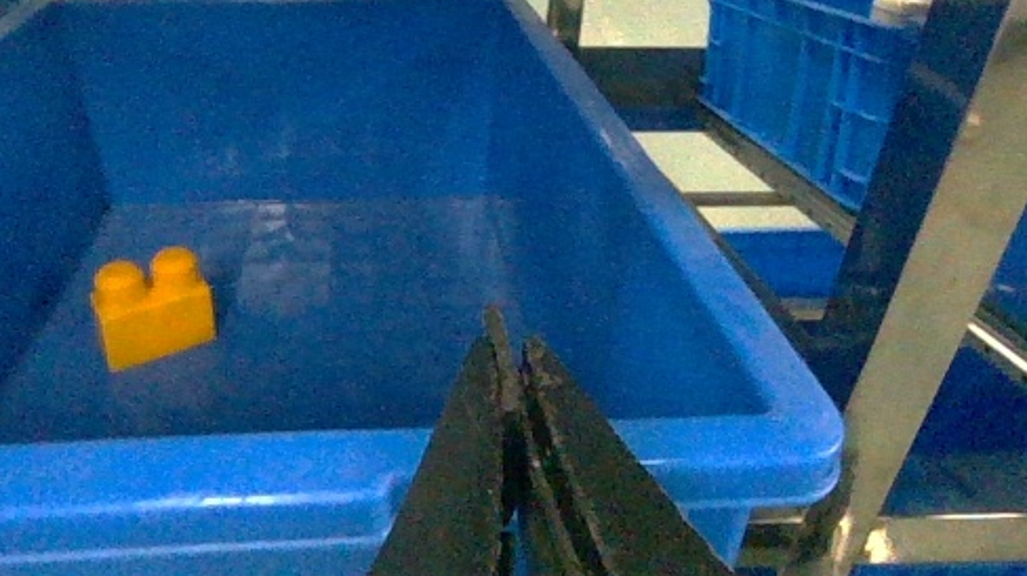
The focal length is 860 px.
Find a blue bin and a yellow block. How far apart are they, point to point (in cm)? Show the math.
Blue bin: pixel (59, 486), depth ~ 18.9 cm
Yellow block: pixel (163, 318), depth ~ 49.5 cm
Difference in the image plane ~ 7.3 cm
Depth difference = 49.5 - 18.9 = 30.6 cm
Straight-line distance = sqrt(difference in the image plane**2 + depth difference**2) = sqrt(7.3**2 + 30.6**2) = 31.5 cm
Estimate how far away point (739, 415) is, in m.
0.215
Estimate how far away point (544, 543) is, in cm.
8.5
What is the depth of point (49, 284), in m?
0.555
